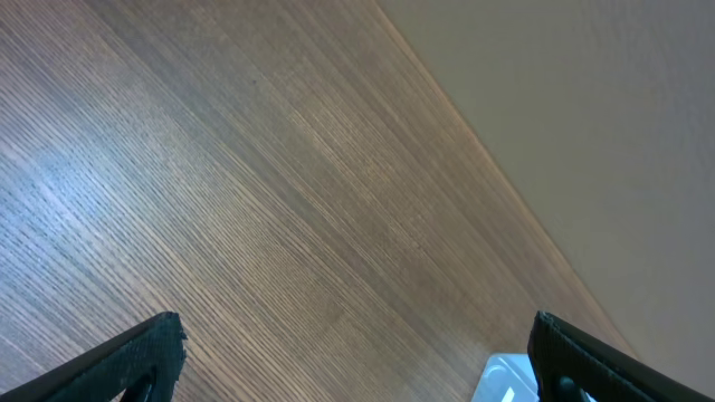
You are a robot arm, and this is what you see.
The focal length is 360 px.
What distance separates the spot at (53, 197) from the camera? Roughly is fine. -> Around 22cm
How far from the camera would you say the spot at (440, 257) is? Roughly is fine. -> Around 37cm
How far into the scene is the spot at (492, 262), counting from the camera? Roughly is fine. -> Around 41cm
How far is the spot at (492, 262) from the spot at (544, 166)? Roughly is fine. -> Around 13cm
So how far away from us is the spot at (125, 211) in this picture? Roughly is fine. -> Around 23cm
